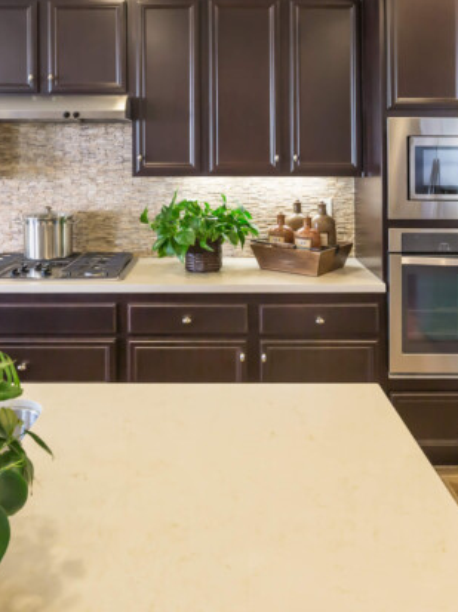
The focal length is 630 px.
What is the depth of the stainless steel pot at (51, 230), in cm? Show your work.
Edges: (48, 206), (48, 260)
Real size ≈ 28.2 cm
Size in the image = 260 − 206 = 54 px
Distance from the camera = focal length × real size ÷ size in the image = 630 × 28.2 ÷ 54 = 329.0 cm
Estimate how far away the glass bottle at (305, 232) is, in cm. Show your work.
Edges: (307, 216), (307, 249)
Real size ≈ 16.2 cm
Size in the image = 249 − 216 = 33 px
Distance from the camera = focal length × real size ÷ size in the image = 630 × 16.2 ÷ 33 = 309.3 cm
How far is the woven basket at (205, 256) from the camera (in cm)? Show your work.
Edges: (184, 257), (222, 257)
Real size ≈ 19.1 cm
Size in the image = 222 − 184 = 38 px
Distance from the camera = focal length × real size ÷ size in the image = 630 × 19.1 ÷ 38 = 316.7 cm
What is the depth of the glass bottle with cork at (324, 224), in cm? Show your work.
Edges: (318, 203), (335, 245)
Real size ≈ 23.1 cm
Size in the image = √((335 − 318)² + (245 − 203)²) = 45 px
Distance from the camera = focal length × real size ÷ size in the image = 630 × 23.1 ÷ 45 = 323.4 cm
